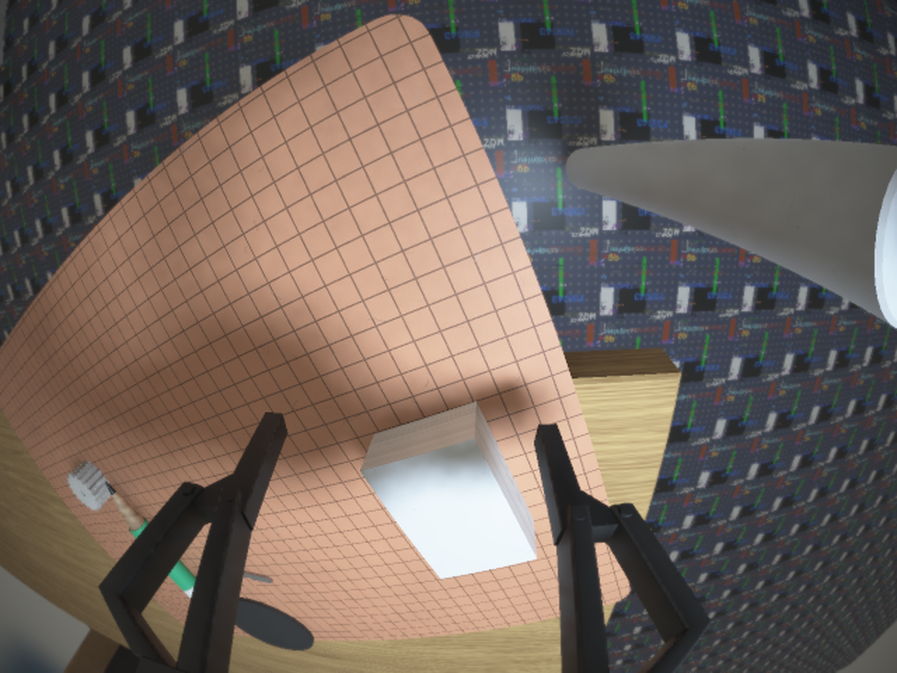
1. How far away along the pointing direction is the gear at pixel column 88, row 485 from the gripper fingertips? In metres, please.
0.02 metres
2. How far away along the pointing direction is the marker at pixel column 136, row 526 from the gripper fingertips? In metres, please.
0.02 metres
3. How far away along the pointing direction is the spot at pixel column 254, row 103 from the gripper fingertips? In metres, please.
0.06 metres
